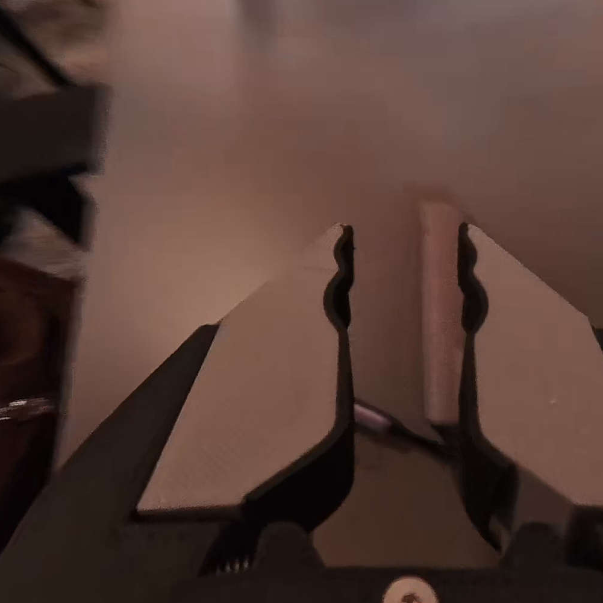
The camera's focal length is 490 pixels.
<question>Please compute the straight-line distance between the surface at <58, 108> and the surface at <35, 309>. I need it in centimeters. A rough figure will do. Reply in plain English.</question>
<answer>About 21 centimetres, straight-line.</answer>
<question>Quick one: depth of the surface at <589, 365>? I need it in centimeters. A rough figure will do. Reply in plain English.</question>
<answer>It's roughly 8 centimetres from the lens.</answer>
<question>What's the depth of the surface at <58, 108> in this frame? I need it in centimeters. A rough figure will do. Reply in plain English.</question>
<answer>It's about 49 centimetres away.</answer>
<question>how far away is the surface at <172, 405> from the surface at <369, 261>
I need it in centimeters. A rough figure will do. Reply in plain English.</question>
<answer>About 17 centimetres.</answer>
